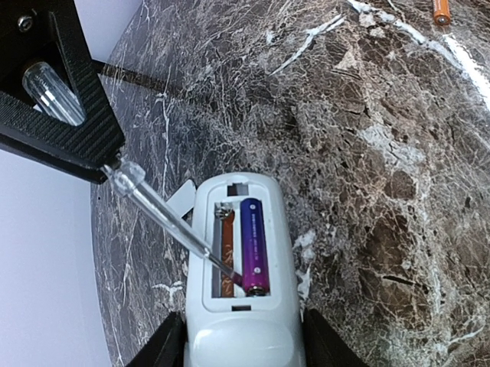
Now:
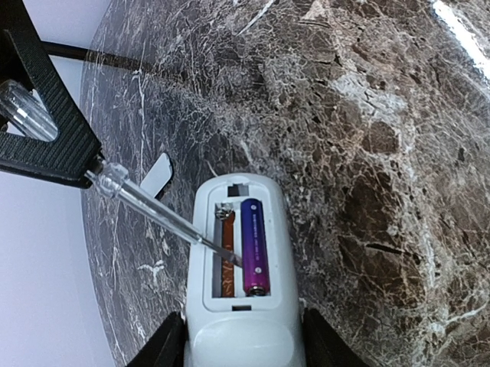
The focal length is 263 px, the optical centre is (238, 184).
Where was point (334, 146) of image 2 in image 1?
[359, 190]
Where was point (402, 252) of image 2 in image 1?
[413, 283]
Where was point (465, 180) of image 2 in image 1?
[469, 224]
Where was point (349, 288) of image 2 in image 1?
[366, 313]
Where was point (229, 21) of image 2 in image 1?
[262, 59]
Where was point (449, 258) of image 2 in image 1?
[452, 288]
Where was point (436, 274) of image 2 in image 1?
[441, 302]
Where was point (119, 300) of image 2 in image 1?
[127, 316]
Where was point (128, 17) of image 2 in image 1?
[151, 38]
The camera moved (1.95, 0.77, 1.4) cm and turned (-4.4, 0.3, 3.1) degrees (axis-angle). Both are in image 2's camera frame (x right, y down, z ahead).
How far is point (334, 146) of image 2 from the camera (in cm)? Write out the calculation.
Same point in image 1: (359, 190)
Lens distortion: too large to triangulate
Depth ~ 12.2 cm
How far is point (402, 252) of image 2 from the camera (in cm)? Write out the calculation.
Same point in image 1: (413, 283)
Lens distortion: too large to triangulate
Depth ~ 9.7 cm
